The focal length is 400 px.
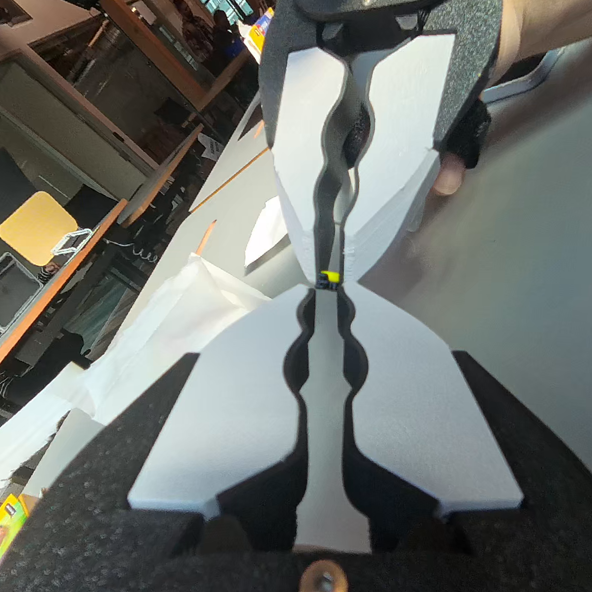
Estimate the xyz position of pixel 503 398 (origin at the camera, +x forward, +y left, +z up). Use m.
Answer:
(0.078, -0.043, -0.021)

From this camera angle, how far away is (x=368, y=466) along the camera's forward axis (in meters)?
0.067

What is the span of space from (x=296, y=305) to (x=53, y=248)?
90.38 inches

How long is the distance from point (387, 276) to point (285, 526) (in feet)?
0.489

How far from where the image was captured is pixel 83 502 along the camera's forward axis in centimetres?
6.5

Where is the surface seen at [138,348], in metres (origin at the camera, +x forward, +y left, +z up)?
(0.222, 0.085, -0.029)

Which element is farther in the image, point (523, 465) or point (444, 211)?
point (444, 211)

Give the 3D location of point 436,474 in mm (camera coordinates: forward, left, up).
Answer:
(64, -24, -30)

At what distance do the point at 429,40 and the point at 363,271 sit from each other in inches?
3.29

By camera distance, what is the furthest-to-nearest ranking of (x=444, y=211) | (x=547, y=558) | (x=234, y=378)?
(x=444, y=211) → (x=234, y=378) → (x=547, y=558)

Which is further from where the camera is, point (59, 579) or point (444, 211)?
point (444, 211)

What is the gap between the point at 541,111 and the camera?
241 mm

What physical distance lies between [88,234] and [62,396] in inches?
84.92

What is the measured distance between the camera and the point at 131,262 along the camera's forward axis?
9.251 feet

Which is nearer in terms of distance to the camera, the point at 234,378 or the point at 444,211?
the point at 234,378

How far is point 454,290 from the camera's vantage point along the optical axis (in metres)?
0.198

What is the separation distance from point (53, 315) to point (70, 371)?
1.836 m

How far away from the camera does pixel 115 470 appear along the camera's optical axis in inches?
2.75

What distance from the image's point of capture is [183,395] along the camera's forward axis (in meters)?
0.085

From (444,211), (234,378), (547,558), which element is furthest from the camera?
(444,211)

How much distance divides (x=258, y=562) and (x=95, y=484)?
0.033 meters

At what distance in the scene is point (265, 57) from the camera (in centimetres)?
16.9

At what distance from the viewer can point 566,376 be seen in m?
0.133
